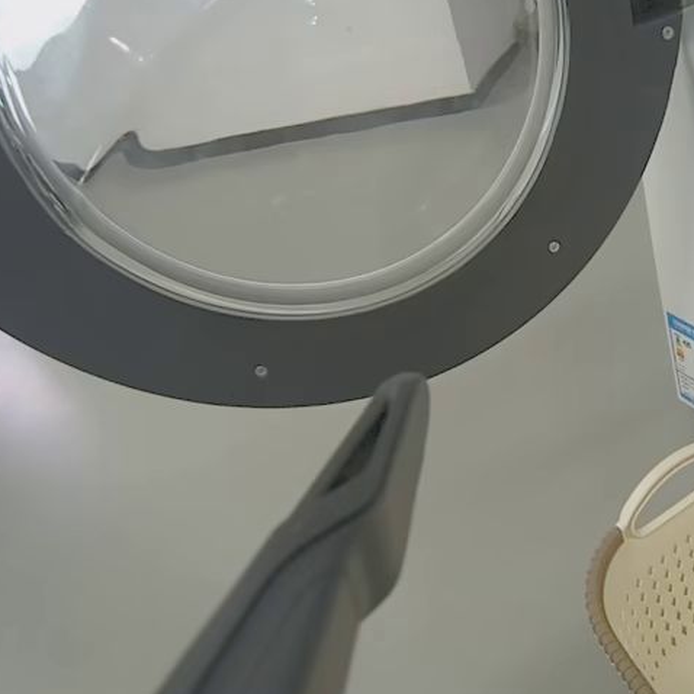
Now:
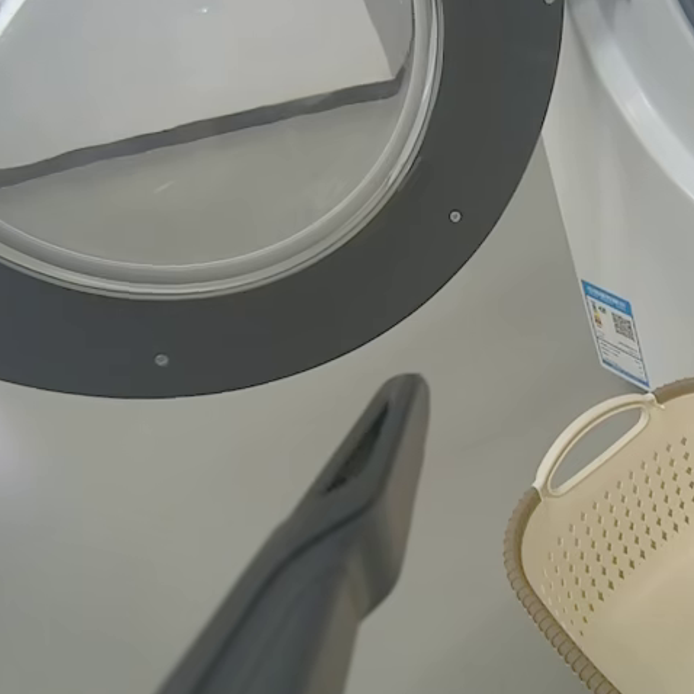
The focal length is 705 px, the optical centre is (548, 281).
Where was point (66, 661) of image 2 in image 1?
[138, 653]
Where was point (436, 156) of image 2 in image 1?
[543, 186]
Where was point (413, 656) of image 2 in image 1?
[480, 684]
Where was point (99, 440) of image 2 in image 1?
[176, 434]
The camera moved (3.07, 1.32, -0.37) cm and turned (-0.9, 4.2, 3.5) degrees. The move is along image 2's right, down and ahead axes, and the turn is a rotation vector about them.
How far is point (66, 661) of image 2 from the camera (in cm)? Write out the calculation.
Match in image 1: (138, 653)
Lens distortion: too large to triangulate
Depth by eye ≈ 58.3 cm
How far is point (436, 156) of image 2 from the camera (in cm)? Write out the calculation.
Match in image 1: (543, 186)
Lens distortion: small
Corrected for the turn = (543, 186) rotated by (0.9, -4.2, -3.5) degrees = (485, 176)
Parallax in x = 485 − 436 = 49 px
Pixels from centre = 485 − 548 = -63 px
Depth = (focal length × move right − pixels from centre × move ahead) ÷ parallax = (705 × 3.07 − (-63) × (-0.37)) ÷ 49 = (2164.35 − 23.31) ÷ 49 = 2141.04 ÷ 49 = 43.7 cm
